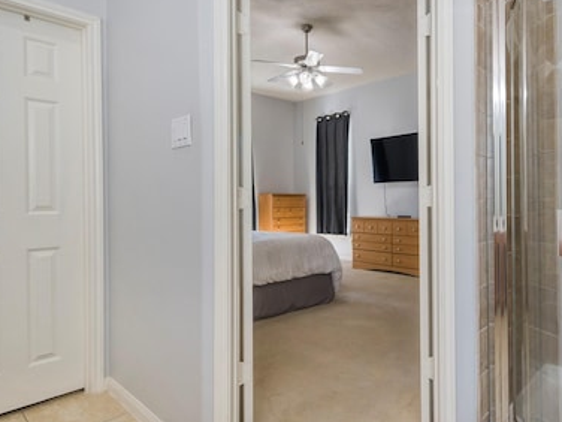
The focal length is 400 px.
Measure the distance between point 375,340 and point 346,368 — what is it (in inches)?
21.5

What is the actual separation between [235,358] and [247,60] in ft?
3.83

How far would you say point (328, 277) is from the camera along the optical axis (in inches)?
157

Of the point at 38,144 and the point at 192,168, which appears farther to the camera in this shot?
the point at 38,144

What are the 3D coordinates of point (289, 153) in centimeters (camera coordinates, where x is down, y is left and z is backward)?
(-102, -21, -714)

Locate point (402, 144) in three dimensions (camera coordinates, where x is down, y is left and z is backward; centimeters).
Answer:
(-94, -175, -542)

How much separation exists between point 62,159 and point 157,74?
799 mm

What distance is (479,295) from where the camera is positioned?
1433 millimetres

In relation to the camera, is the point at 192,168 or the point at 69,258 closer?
the point at 192,168

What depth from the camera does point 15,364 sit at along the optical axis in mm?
2219

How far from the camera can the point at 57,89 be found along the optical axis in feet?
7.47

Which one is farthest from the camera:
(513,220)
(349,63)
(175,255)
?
(349,63)

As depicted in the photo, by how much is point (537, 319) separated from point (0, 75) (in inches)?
100

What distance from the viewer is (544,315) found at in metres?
1.17

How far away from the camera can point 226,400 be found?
156cm

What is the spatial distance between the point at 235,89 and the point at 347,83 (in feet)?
15.7

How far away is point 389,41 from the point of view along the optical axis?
4259 mm

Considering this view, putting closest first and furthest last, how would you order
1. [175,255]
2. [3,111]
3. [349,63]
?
1. [175,255]
2. [3,111]
3. [349,63]

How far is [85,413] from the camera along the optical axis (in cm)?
215

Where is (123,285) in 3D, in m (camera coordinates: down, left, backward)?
(0.37, 0.76, -2.20)

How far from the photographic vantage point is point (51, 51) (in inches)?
89.2

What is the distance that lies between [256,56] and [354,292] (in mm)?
3041

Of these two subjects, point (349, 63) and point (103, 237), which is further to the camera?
point (349, 63)
